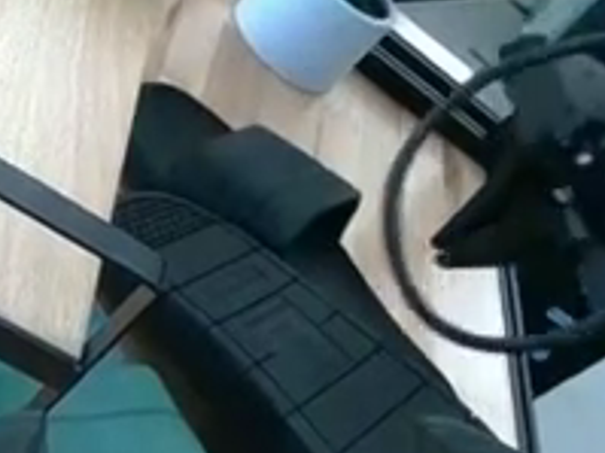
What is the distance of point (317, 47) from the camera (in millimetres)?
738

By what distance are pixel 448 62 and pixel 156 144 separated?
1.561 ft

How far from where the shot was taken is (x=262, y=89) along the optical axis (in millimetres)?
720

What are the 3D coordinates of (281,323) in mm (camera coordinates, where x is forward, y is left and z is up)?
(452, 11, -45)

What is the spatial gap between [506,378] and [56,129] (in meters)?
0.475

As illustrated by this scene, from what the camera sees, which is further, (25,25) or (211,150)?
(211,150)

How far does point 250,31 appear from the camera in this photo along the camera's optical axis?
2.457 ft

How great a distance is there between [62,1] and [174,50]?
35.5cm

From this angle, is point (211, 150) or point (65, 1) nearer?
point (65, 1)

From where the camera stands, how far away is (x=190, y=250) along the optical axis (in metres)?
0.461

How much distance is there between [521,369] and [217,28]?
324mm

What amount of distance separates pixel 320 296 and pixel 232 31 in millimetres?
324

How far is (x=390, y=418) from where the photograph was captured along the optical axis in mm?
441

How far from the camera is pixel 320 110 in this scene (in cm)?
75.9

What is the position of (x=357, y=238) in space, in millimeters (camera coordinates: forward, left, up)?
(667, -33, -9)

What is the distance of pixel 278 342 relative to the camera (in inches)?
17.40

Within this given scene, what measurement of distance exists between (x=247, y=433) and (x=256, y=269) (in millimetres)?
83

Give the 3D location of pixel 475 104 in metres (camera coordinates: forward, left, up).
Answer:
(0.906, -0.146, 0.105)

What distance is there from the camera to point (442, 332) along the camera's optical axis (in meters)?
0.638

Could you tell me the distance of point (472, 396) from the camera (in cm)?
63.5
